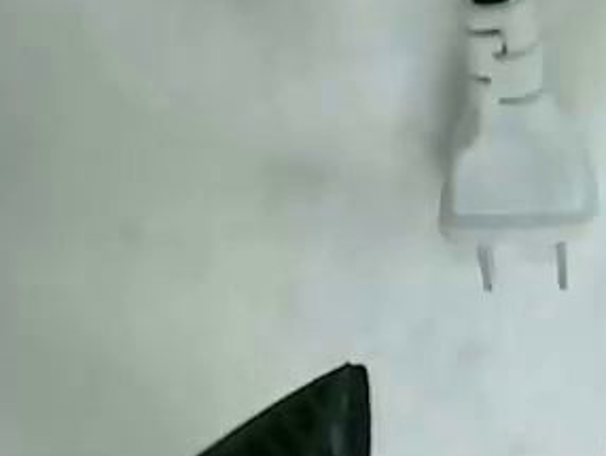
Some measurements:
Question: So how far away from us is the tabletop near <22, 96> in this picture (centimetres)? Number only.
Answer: 15.6

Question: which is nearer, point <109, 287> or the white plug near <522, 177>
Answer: white plug near <522, 177>

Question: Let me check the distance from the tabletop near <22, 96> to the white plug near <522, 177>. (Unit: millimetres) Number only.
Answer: 77

